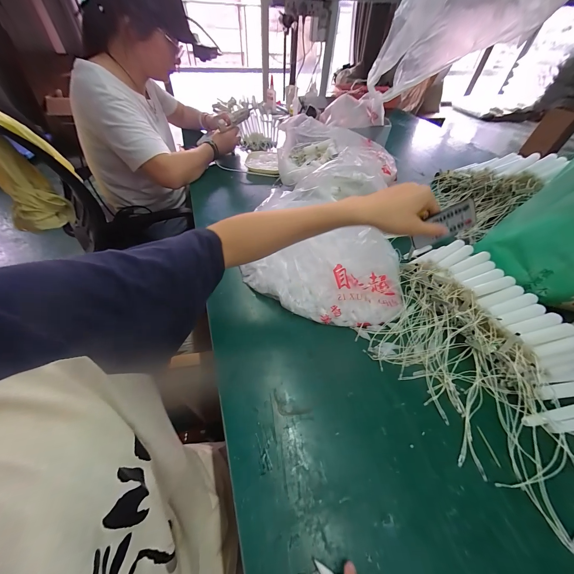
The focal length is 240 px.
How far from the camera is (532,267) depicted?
40.6 cm

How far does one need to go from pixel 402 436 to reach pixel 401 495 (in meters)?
0.061

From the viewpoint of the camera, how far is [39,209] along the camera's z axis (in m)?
0.720

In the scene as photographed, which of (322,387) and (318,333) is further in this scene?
(318,333)

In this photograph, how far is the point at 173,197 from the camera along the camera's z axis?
960mm

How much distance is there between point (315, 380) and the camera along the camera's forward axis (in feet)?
1.159

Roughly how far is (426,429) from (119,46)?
3.781 ft

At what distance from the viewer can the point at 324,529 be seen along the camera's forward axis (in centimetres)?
24.8

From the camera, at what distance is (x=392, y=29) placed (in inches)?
14.13

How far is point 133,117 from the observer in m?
0.646

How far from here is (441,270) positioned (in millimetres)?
445

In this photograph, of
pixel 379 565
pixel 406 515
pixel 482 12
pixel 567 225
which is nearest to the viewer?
pixel 379 565

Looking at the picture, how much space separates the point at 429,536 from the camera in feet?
0.816

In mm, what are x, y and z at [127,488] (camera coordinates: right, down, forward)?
(-128, 162, 194)

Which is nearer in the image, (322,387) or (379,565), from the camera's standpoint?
(379,565)

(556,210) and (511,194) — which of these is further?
(511,194)

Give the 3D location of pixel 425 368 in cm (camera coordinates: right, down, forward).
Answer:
(21.0, 12.3, 36.5)

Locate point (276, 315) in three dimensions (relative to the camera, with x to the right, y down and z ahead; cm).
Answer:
(-2.0, 5.1, 43.3)

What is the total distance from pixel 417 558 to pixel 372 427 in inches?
4.56

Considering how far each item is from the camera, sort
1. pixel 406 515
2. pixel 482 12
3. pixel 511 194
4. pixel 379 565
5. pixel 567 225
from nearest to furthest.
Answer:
pixel 379 565 < pixel 406 515 < pixel 482 12 < pixel 567 225 < pixel 511 194

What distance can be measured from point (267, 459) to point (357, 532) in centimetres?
11.4

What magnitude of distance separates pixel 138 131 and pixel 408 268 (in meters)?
0.766

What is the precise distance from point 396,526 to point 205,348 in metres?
0.303
